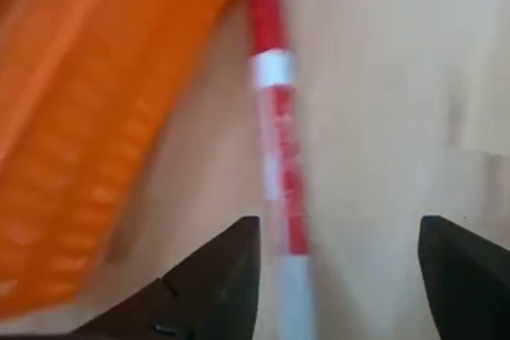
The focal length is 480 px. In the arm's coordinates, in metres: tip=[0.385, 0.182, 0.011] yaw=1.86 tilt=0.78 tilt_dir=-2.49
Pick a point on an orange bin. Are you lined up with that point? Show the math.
Orange bin: pixel (17, 109)
Spot straight below the gripper: (362, 254)
Error right in the image ≈ -0.056 m
Error up in the image ≈ 0.023 m
Image right, in the arm's axes = (cos(yaw), sin(yaw)) = (cos(1.86), sin(1.86)) = (-0.285, 0.958)
Image up, in the arm's axes = (-sin(yaw), cos(yaw)) = (-0.958, -0.285)
Move = error right × image right + error up × image up = -0.056 × (-0.285, 0.958) + 0.023 × (-0.958, -0.285) = (-0.006, -0.060) m
Goal = tip + move = (0.385, 0.182) + (-0.006, -0.060) = (0.379, 0.122) m
Length of the move = √((-0.006)² + (-0.060)²) = 0.060 m
Lined up (within 0.02 m)? 0.060 ≥ 0.02, so no
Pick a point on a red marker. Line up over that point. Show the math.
Red marker: pixel (274, 207)
Spot straight below the gripper: (362, 254)
Error right in the image ≈ -0.021 m
Error up in the image ≈ 0.013 m
Image right, in the arm's axes = (cos(yaw), sin(yaw)) = (cos(1.86), sin(1.86)) = (-0.285, 0.958)
Image up, in the arm's axes = (-sin(yaw), cos(yaw)) = (-0.958, -0.285)
Move = error right × image right + error up × image up = -0.021 × (-0.285, 0.958) + 0.013 × (-0.958, -0.285) = (-0.006, -0.024) m
Goal = tip + move = (0.385, 0.182) + (-0.006, -0.024) = (0.379, 0.158) m
Length of the move = √((-0.006)² + (-0.024)²) = 0.025 m
Lined up before moving (within 0.02 m)? 0.025 ≥ 0.02, so no
